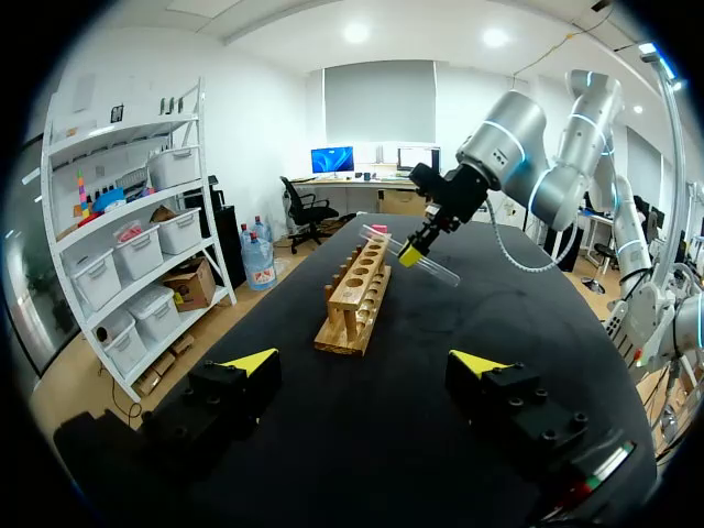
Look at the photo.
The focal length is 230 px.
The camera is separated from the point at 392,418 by 20 centimetres.
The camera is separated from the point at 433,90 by 213 centimetres.
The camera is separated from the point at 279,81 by 205 centimetres.
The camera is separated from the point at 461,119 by 224 centimetres.
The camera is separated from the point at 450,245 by 63 centimetres.
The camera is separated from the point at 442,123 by 234 centimetres.
